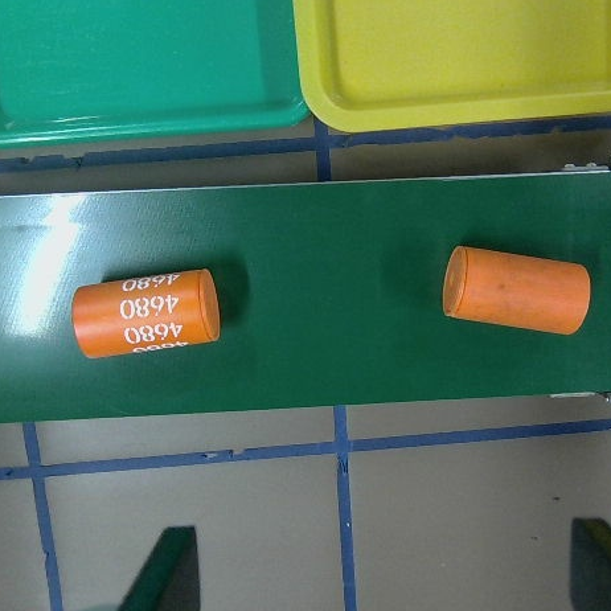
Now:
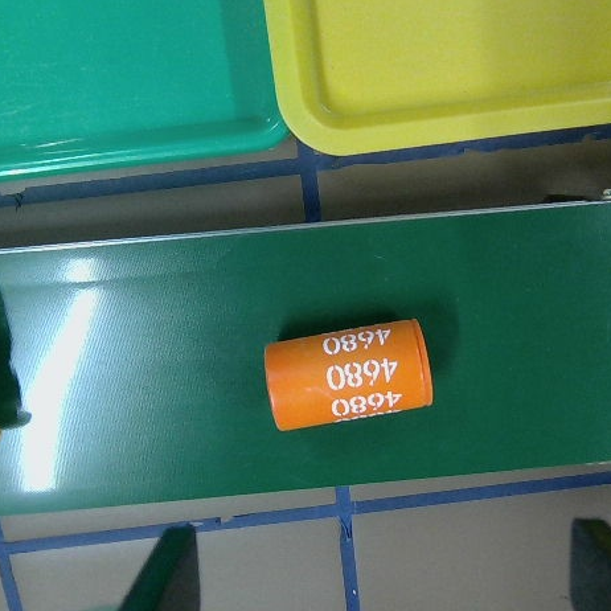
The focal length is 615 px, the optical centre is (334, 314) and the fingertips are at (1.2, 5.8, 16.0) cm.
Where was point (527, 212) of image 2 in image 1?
[488, 179]
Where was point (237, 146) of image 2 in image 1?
[263, 122]
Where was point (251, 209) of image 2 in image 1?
[271, 178]
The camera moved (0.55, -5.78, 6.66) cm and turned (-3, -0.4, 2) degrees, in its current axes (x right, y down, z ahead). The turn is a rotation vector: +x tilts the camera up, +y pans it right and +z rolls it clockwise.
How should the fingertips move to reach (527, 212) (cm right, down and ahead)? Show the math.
Match in image 1: (488, 179)
Lens distortion: small
Without the rotation = (488, 179) rotated by (3, 0.4, -2) degrees = (489, 139)
Parallax in y = 139 - 212 = -73 px
Pixels from centre = 139 - 314 = -175 px
Depth = (focal length * move down - pixels from centre * move ahead) / parallax = (615 * (-5.78) - (-175) * 6.66) / (-73) = (-3554.7 - (-1165.5)) / (-73) = -2389.2 / (-73) = 32.7 cm
Right of the camera = (x - centre x) * depth / focal length = (527 - 334) * 32.7 / 615 = 10.3 cm
Down from the camera = (y - centre y) * depth / focal length = (212 - 314) * 32.7 / 615 = -5.4 cm
From the fingertips = (right, down, depth) - fingertips = (10.3, -5.4, 32.7) - (1.2, 5.8, 16.0) = (9.1, -11.2, 16.7) cm
Between the fingers? no
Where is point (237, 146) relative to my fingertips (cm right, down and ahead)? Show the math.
Match in image 1: (263, 122)
Lens distortion: small
Without the rotation = (263, 122) rotated by (3, 0.4, -2) degrees = (259, 89)
Parallax in y = 89 - 146 = -57 px
Pixels from centre = 89 - 314 = -225 px
Depth = (focal length * move down - pixels from centre * move ahead) / parallax = (615 * (-5.78) - (-225) * 6.66) / (-57) = (-3554.7 - (-1498.5)) / (-57) = -2056.2 / (-57) = 36.1 cm
Right of the camera = (x - centre x) * depth / focal length = (237 - 334) * 36.1 / 615 = -5.7 cm
Down from the camera = (y - centre y) * depth / focal length = (146 - 314) * 36.1 / 615 = -9.9 cm
From the fingertips = (right, down, depth) - fingertips = (-5.7, -9.9, 36.1) - (1.2, 5.8, 16.0) = (-6.9, -15.7, 20.1) cm
Between the fingers? no
